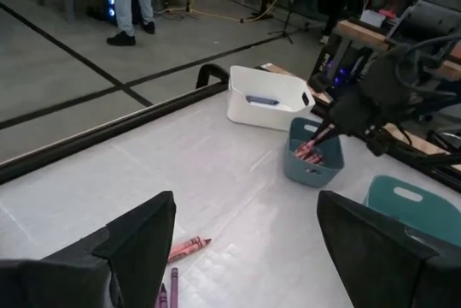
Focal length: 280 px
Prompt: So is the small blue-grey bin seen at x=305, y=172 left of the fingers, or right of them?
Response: Right, that's it.

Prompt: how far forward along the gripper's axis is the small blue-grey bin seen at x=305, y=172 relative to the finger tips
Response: 0.390 m more.

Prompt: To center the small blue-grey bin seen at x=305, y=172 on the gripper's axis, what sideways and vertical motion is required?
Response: You'd move 0.149 m right and 0.153 m down.

